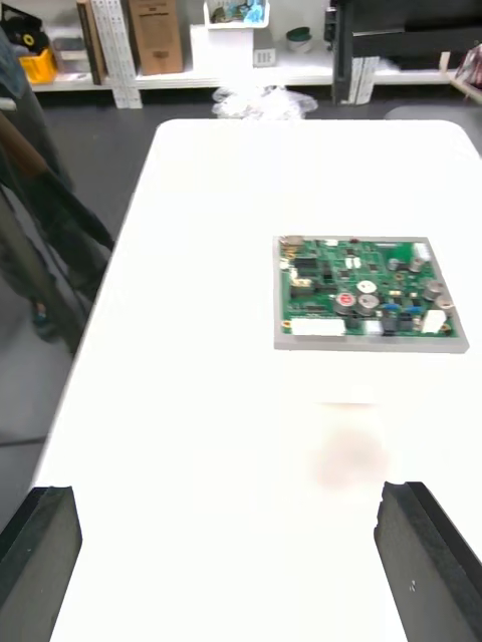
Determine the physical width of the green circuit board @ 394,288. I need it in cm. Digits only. 17.8
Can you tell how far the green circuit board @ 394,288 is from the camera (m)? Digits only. 0.438
